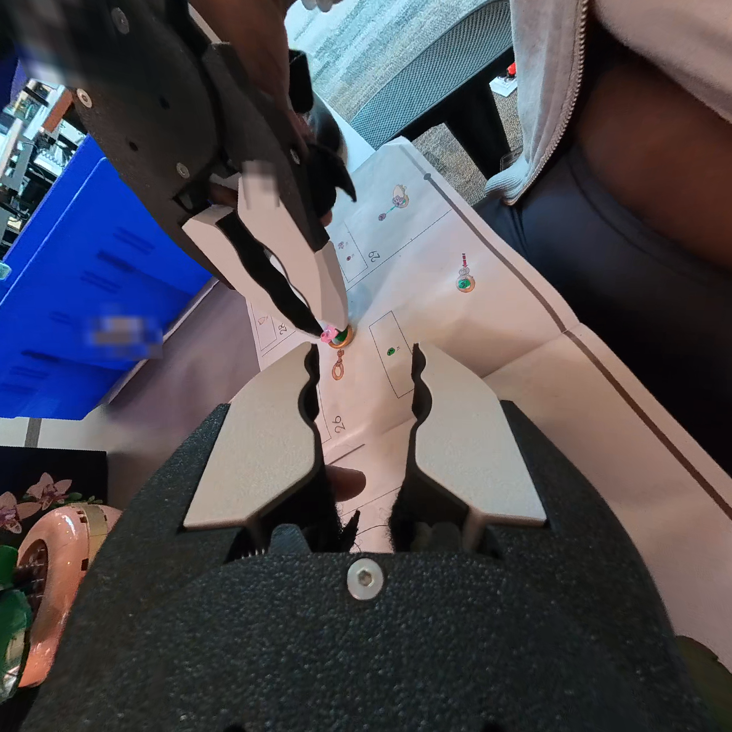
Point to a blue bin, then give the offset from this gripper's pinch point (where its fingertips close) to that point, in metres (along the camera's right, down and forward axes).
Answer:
(80,278), offset (-0.221, -0.059, 0.094)

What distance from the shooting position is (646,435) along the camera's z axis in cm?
11.0

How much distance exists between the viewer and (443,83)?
31.0cm

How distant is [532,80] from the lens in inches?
6.38

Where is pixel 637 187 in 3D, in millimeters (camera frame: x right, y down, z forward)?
(129, -85, 146)

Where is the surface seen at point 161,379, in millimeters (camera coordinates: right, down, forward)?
(-201, 14, 303)

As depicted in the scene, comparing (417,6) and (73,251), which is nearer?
(73,251)

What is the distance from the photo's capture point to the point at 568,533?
59mm

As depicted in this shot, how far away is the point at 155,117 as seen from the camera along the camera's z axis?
11.9 centimetres

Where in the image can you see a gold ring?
(342,344)

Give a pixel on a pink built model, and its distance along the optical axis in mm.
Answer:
(59, 555), 155 mm

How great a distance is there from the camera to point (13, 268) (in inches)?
14.70

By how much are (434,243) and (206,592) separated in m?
0.18

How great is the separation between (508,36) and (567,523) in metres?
0.42

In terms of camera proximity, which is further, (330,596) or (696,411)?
(696,411)

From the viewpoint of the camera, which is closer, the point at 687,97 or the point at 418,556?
the point at 418,556

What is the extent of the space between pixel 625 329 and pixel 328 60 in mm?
2353

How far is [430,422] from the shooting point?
8.5 cm

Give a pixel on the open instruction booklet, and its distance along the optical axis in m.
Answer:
(496, 332), 0.148 m

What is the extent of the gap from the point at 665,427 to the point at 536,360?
1.85 inches

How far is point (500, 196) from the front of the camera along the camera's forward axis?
0.687ft
